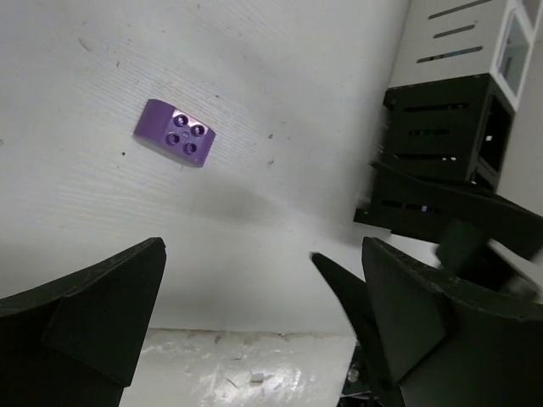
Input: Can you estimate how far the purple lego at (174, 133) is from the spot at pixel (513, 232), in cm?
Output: around 23.0 centimetres
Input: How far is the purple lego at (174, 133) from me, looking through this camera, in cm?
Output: around 25.7 centimetres
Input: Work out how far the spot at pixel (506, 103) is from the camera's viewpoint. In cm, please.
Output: around 39.7 centimetres
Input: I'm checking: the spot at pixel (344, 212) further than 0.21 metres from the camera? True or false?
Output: true
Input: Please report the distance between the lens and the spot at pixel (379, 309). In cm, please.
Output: around 12.7 centimetres
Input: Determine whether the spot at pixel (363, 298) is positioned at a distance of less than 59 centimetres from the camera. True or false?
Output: true
